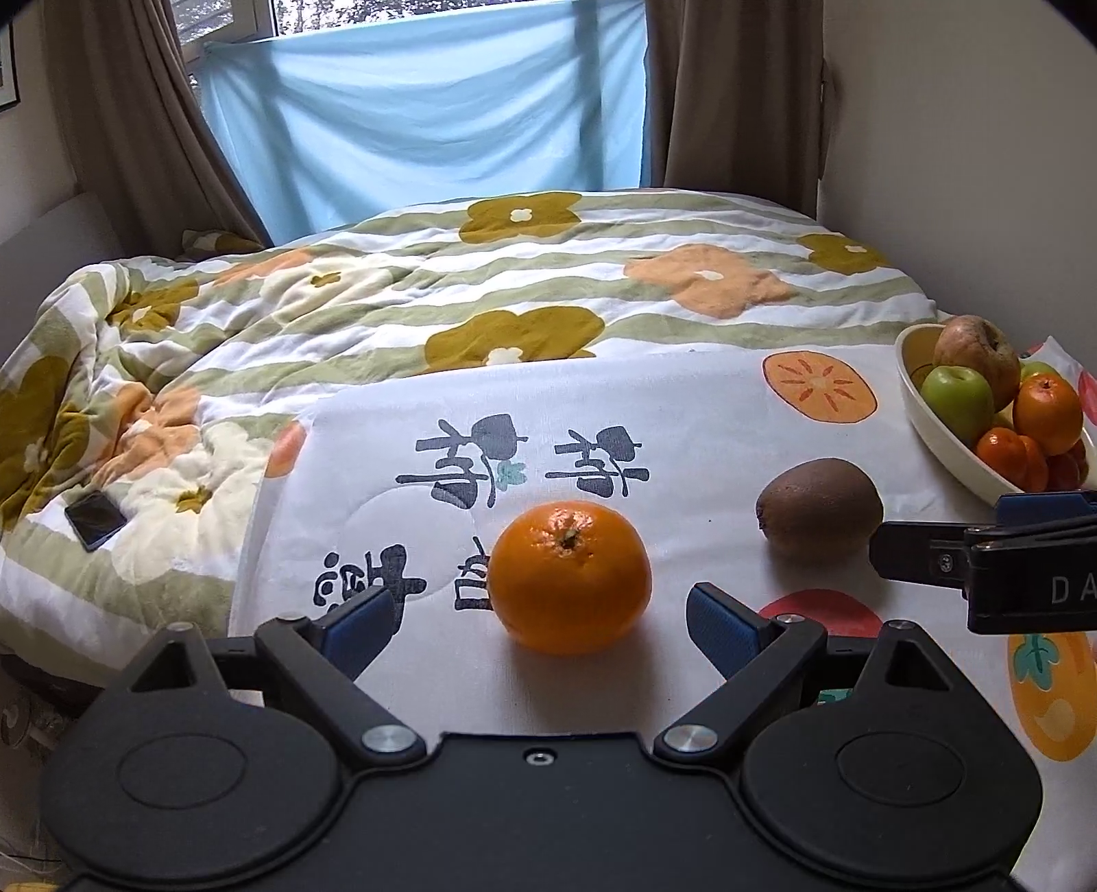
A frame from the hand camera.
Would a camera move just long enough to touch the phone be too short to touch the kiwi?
no
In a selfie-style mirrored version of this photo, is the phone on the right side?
yes
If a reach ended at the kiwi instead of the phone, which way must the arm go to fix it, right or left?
left
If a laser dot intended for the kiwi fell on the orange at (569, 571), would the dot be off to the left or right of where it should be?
left
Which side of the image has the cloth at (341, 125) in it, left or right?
left
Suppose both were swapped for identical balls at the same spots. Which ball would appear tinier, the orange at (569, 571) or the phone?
the phone
